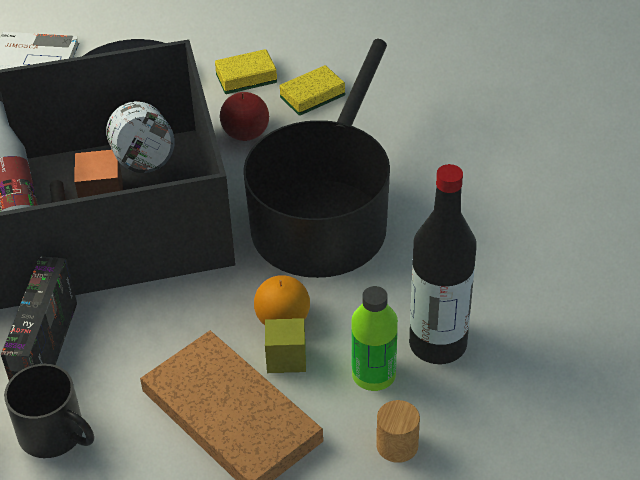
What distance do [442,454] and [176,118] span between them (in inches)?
27.56

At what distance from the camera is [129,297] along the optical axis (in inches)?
68.56

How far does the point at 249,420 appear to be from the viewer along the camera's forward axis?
1.560m

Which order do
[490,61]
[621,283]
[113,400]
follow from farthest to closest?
[490,61] → [621,283] → [113,400]

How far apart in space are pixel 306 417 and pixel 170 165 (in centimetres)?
52.9

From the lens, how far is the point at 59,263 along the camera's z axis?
1663 millimetres

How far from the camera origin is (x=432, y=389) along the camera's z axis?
1.622m

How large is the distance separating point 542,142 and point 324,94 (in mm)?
345

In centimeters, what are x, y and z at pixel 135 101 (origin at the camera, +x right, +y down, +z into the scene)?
(-27.5, -20.6, 190.8)

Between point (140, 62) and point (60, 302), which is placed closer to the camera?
point (60, 302)

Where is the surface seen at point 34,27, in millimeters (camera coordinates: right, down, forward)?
(-484, -361, 2173)

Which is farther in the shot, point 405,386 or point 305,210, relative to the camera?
point 305,210

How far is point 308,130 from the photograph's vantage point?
5.975 feet

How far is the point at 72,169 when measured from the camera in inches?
75.53

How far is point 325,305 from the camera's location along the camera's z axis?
172.4 cm

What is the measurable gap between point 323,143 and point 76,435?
0.559m

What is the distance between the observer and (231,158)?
1.932 meters
